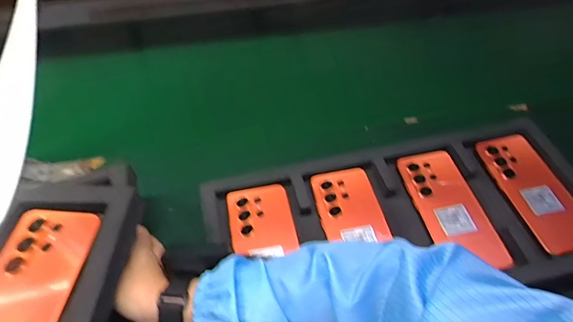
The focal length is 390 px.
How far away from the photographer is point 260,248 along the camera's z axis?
476mm

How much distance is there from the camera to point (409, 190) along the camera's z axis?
0.523m

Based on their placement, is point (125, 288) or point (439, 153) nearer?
point (125, 288)

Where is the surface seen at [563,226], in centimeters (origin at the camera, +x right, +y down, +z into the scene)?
(34.5, 8.2, 49.4)

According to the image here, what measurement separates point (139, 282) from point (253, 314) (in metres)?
0.115

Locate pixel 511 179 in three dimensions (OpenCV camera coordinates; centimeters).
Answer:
(30.1, 2.5, 52.8)

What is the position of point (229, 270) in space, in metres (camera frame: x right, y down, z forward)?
(-0.051, 0.099, 0.348)

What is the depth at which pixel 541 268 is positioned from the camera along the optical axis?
449 millimetres

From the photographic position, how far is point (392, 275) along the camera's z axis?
1.015 ft

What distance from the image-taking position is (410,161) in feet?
1.782

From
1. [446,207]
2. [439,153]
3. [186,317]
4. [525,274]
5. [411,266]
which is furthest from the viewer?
[439,153]

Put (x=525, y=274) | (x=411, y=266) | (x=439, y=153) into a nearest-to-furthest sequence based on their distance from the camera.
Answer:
(x=411, y=266) < (x=525, y=274) < (x=439, y=153)

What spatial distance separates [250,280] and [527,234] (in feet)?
1.167

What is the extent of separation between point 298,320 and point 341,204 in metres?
0.203

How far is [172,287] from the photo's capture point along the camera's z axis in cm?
34.9

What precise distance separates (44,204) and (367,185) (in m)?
0.373

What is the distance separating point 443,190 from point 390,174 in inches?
2.78

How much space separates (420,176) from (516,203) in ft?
0.412

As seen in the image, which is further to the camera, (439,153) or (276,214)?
(439,153)

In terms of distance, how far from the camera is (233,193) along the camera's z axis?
50.5 centimetres

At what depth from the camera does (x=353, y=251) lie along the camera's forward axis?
13.34 inches

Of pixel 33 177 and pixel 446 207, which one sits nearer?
pixel 446 207

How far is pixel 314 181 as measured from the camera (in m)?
0.524
